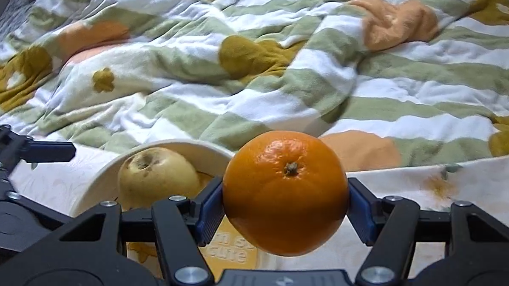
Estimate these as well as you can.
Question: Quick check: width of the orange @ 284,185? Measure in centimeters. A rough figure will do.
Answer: Around 5 centimeters.

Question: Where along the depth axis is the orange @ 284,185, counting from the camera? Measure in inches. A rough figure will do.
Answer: Around 4 inches.

